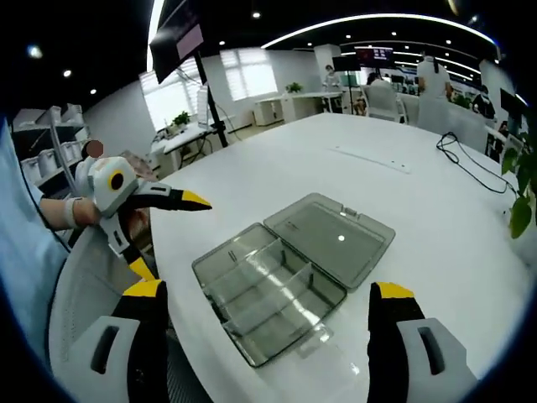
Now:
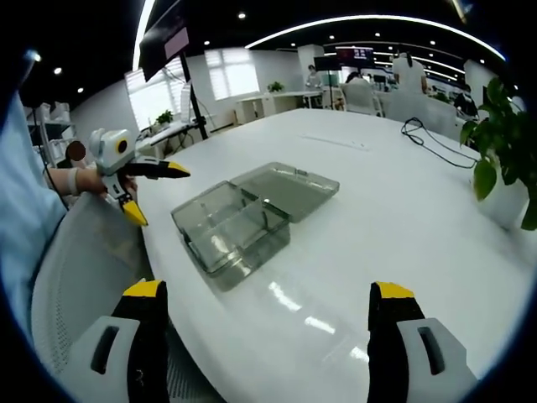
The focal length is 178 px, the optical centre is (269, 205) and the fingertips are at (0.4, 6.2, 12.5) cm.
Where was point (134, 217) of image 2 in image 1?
[143, 278]
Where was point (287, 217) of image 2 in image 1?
[344, 290]
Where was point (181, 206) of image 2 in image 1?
[204, 256]
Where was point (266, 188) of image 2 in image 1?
[309, 233]
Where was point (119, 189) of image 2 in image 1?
[121, 237]
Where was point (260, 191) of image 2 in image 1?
[303, 238]
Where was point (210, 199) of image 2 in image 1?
[239, 246]
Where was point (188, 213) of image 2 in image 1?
[214, 265]
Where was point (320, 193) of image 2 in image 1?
[374, 242]
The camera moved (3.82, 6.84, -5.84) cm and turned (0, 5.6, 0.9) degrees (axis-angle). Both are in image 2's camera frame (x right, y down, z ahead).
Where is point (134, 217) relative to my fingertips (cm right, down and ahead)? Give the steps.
Match in image 1: (143, 278)
Lens distortion: too large to triangulate
Estimated depth: about 20.0 cm
Right of the camera: about -19.2 cm
Down from the camera: about 1.8 cm
From the fingertips = (right, down, depth) - fingertips = (-19.2, 1.8, 20.0) - (0.4, 6.2, 12.5) = (-19.6, -4.4, 7.5) cm
Between the fingers? no
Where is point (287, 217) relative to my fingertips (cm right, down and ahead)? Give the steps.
Match in image 1: (344, 290)
Lens distortion: too large to triangulate
Estimated depth: about 21.5 cm
Right of the camera = (x - centre x) * depth / focal length = (287 - 269) * 21.5 / 178 = 2.2 cm
Down from the camera = (y - centre y) * depth / focal length = (217 - 205) * 21.5 / 178 = 1.4 cm
From the fingertips = (right, down, depth) - fingertips = (2.2, 1.4, 21.5) - (0.4, 6.2, 12.5) = (1.8, -4.8, 9.0) cm
Between the fingers? no
